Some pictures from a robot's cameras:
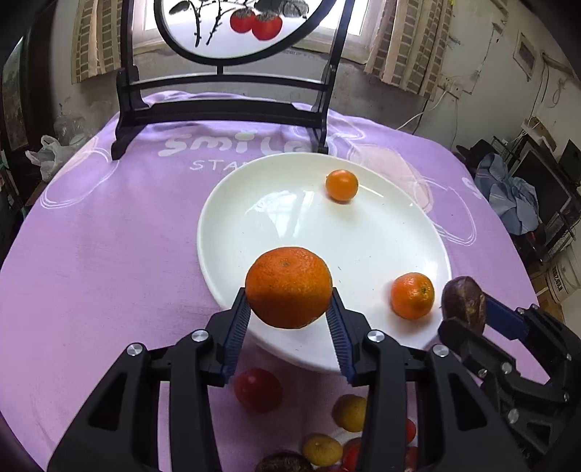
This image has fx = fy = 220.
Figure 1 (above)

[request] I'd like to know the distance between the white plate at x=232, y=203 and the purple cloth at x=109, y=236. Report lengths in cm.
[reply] 14.2cm
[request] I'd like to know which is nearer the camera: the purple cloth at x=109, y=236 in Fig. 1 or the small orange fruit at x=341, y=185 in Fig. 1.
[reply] the purple cloth
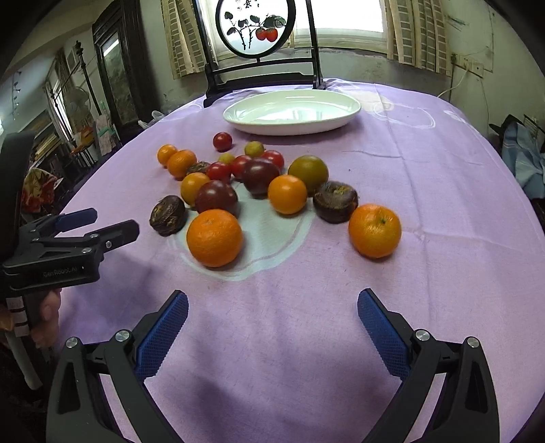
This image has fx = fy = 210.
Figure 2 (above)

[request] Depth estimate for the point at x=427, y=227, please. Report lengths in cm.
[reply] 15.8cm
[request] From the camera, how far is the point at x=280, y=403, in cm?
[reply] 9.4cm
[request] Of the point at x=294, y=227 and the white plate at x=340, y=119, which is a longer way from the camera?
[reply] the white plate at x=340, y=119
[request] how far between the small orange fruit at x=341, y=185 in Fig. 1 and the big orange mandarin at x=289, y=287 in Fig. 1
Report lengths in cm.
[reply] 18.4cm
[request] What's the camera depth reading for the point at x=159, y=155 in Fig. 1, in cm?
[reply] 27.3cm
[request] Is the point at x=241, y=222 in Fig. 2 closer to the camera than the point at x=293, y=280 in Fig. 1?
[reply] no
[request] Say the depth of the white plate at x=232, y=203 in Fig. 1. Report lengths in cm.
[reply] 21.7cm
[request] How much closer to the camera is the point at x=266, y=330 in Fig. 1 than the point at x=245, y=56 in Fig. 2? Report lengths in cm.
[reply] 32.9cm
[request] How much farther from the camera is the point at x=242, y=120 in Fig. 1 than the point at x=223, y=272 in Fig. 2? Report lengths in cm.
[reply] 16.4cm
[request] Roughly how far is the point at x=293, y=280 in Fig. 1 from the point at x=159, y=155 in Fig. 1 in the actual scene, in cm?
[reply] 29.6cm
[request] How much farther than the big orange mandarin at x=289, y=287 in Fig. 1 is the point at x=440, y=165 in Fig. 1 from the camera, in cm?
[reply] 29.8cm
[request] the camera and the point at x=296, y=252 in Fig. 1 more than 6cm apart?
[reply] yes
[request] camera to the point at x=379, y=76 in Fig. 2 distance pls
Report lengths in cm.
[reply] 77.7cm
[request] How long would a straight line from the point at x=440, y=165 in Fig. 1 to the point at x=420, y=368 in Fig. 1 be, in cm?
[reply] 48.8cm
